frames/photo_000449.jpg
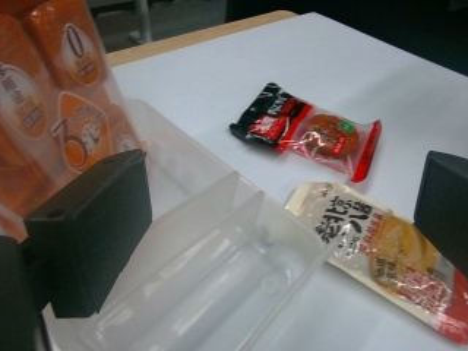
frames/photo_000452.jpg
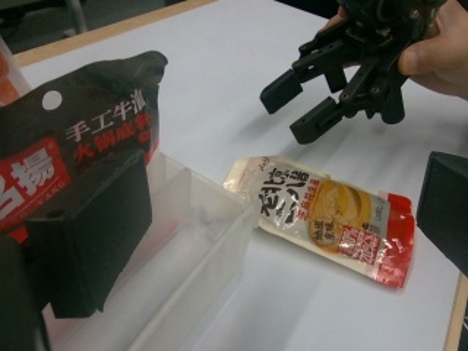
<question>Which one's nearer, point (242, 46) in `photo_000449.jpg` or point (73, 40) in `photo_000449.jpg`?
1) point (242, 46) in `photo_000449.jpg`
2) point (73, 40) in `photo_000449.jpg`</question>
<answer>2)</answer>
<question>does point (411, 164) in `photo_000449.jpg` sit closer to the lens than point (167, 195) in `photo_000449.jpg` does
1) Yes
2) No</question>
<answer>2)</answer>
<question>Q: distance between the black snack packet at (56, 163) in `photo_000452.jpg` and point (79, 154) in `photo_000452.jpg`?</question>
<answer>0.5 inches</answer>
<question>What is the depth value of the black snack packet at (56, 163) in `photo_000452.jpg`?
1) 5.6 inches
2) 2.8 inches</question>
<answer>1)</answer>
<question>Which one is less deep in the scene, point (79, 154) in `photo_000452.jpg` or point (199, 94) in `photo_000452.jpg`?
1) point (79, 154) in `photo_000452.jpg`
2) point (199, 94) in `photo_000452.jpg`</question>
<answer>1)</answer>
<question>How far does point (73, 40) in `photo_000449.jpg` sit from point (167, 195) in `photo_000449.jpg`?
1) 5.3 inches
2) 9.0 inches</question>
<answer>1)</answer>
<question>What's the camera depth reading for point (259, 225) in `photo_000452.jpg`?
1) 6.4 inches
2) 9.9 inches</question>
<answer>2)</answer>
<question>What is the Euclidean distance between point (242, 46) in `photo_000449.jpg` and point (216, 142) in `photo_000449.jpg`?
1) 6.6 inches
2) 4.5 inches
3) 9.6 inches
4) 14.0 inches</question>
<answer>3)</answer>
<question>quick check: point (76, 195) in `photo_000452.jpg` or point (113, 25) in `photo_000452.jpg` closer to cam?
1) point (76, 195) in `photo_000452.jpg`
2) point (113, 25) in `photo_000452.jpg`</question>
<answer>1)</answer>
